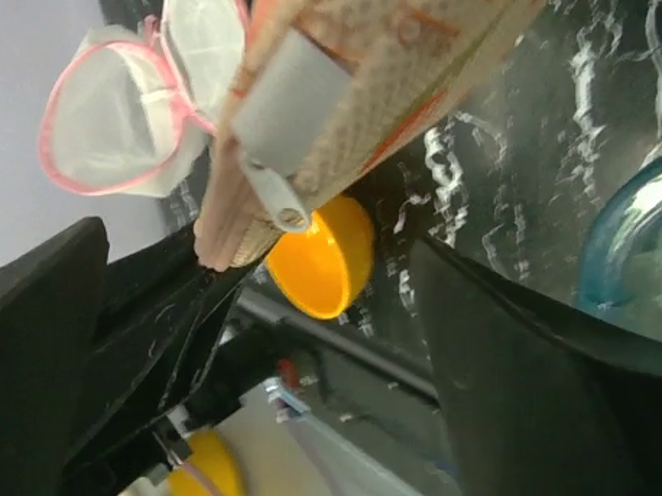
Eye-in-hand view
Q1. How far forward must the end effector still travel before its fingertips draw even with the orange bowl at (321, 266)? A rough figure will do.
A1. Roughly 0.16 m

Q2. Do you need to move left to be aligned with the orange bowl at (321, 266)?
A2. No

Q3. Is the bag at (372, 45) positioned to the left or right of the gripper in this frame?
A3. Right

